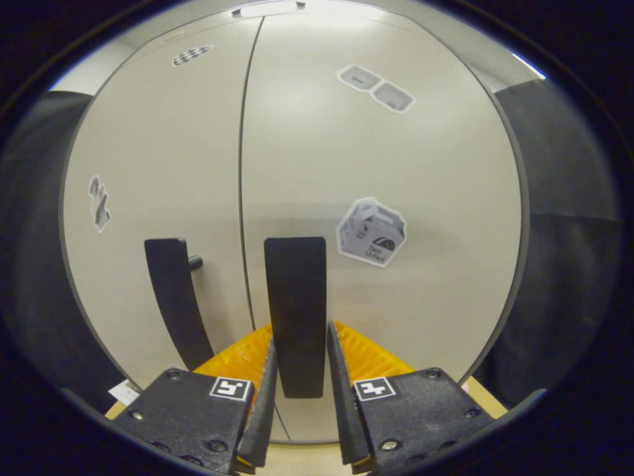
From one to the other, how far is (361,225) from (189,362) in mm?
152

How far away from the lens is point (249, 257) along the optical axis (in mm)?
132

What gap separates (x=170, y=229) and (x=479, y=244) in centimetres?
24.2

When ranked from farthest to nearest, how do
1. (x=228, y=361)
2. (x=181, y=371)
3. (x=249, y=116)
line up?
(x=249, y=116), (x=228, y=361), (x=181, y=371)

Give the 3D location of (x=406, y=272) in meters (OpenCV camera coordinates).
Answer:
(0.063, 0.027, 0.138)

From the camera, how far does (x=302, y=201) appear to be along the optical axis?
12.9cm

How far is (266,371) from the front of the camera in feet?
0.246

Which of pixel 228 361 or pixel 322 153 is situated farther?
pixel 322 153

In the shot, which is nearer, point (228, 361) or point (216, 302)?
point (228, 361)

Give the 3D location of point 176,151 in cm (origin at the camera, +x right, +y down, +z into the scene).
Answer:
(-10.1, -7.4, 11.8)

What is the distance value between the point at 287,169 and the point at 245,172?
2.8cm

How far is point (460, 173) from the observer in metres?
0.131

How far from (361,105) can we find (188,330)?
0.655 feet

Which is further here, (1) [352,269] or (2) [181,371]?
(1) [352,269]

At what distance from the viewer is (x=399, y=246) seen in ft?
0.445

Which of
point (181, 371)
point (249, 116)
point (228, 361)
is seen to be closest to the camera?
point (181, 371)

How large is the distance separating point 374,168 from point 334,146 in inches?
1.20

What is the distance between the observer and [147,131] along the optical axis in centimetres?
11.2

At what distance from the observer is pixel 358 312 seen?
0.461 ft

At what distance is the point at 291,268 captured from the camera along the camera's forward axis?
102mm

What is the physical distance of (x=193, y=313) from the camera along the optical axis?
0.093m

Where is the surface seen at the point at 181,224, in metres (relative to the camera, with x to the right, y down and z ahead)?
(-0.094, -0.011, 0.126)

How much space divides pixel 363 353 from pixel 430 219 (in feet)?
0.351
